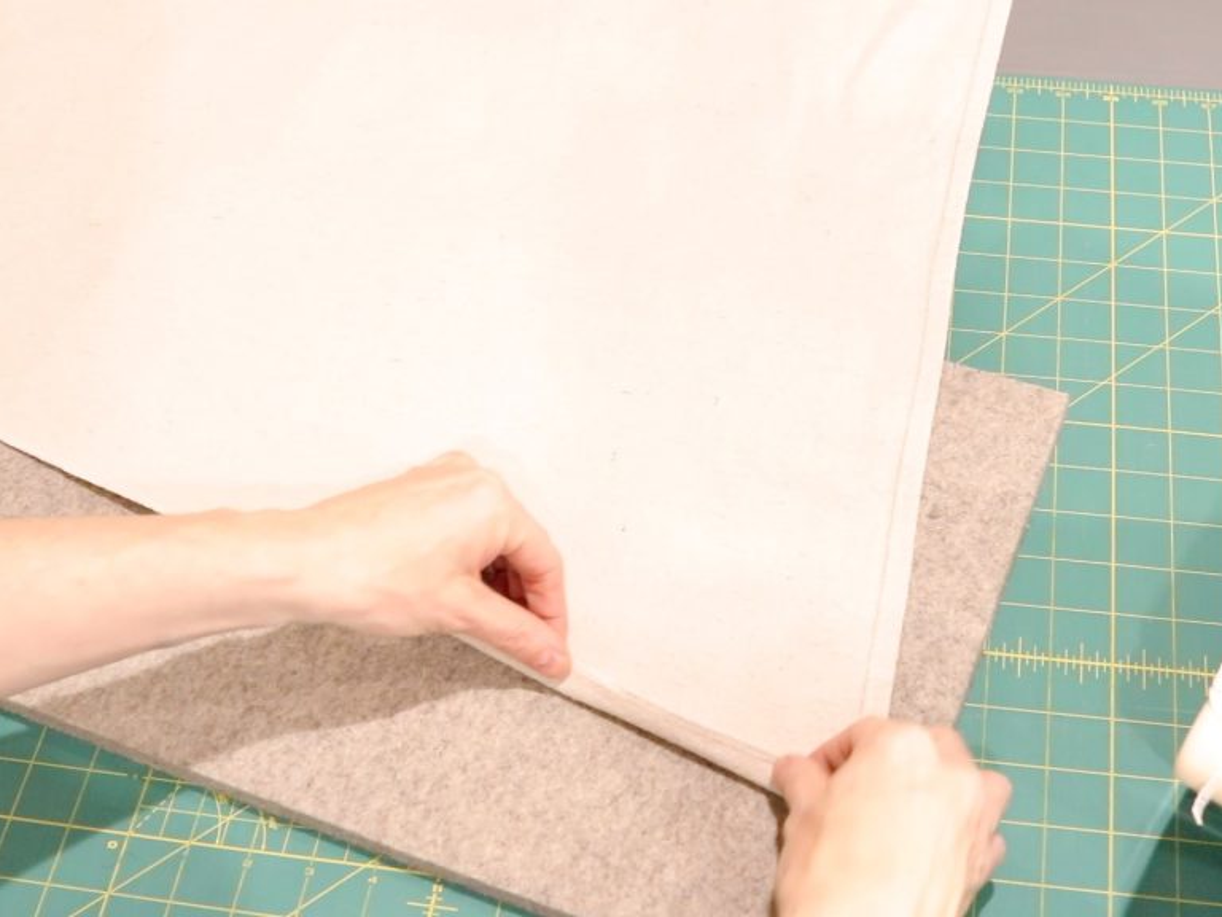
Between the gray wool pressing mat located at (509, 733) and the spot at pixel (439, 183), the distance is 26.2 cm.
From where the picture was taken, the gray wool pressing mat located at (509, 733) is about 68.5 cm away.
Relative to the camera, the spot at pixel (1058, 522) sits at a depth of 75.5 cm.
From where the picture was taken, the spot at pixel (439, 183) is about 77.7 cm away.
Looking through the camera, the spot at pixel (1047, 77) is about 87.5 cm away.
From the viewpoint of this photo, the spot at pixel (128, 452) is 73.8 cm away.
